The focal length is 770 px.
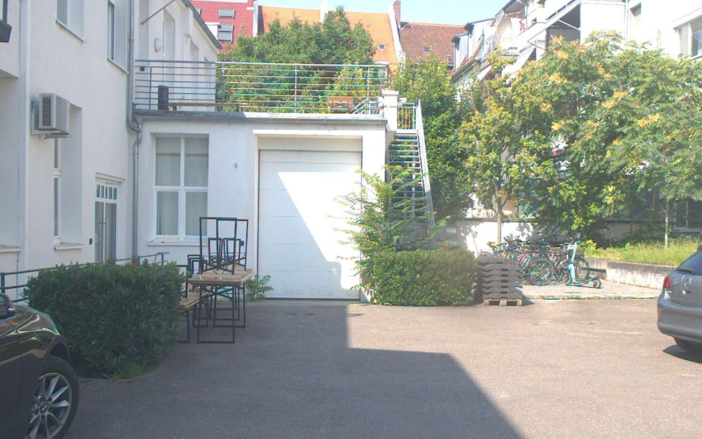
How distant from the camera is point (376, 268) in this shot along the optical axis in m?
16.0

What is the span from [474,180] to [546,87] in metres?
4.63

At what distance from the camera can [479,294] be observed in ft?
56.1

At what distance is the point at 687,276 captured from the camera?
9.22 m

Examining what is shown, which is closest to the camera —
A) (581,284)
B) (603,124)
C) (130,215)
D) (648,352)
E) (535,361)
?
(535,361)

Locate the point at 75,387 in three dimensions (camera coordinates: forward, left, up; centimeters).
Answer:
(511, 180, -105)

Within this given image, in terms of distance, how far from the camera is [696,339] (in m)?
9.00

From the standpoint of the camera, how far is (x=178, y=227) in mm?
18042

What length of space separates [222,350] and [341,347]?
1.48m

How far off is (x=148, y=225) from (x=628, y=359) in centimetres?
1161

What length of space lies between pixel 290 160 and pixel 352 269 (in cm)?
287

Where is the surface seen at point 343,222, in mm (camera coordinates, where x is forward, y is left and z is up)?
(18376, 175, -60)

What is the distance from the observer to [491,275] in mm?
16189

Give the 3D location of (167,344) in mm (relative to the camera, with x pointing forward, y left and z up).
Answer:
(8287, 1946, -1265)

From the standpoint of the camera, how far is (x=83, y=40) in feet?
46.7

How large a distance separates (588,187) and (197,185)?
42.7ft

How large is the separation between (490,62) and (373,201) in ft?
28.4

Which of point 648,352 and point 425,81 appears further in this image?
point 425,81

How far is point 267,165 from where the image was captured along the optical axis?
1837 cm

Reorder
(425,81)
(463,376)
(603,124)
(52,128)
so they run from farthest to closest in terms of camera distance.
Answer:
(425,81)
(603,124)
(52,128)
(463,376)

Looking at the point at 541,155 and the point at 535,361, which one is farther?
the point at 541,155

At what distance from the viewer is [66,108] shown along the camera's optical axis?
1245 centimetres

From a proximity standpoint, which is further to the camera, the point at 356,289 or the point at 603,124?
the point at 603,124
